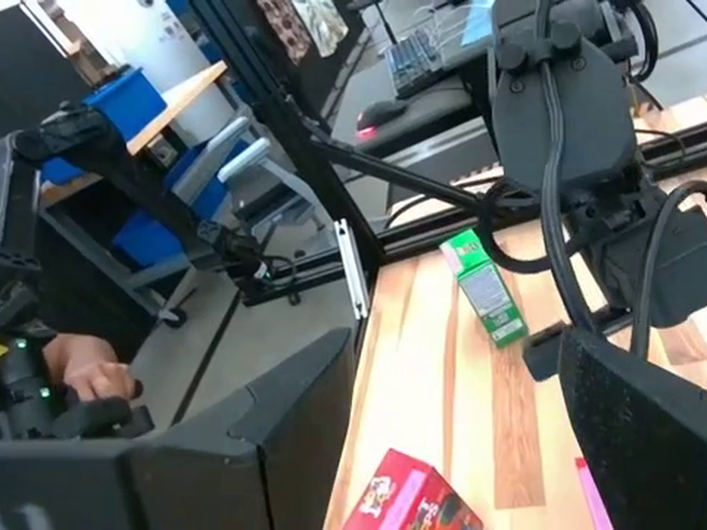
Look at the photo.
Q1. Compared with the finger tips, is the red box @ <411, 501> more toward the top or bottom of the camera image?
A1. The red box @ <411, 501> is nearer the bottom of the camera image than the finger tips.

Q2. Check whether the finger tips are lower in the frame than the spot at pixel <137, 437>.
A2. No.

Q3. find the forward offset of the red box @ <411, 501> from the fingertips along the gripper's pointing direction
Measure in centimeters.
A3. Something like 16.5 centimeters.

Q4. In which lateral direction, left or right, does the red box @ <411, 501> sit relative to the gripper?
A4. Looks like left.

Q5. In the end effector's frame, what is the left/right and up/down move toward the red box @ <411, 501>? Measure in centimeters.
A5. The sideways and vertical offset from the gripper's axis to the red box @ <411, 501> is 1.2 centimeters to the left and 22.1 centimeters down.

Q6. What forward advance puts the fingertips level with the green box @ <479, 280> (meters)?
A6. About 0.369 meters.

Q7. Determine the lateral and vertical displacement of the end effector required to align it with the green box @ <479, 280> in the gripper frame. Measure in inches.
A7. You'd move 2.3 inches to the right and 5.2 inches down.

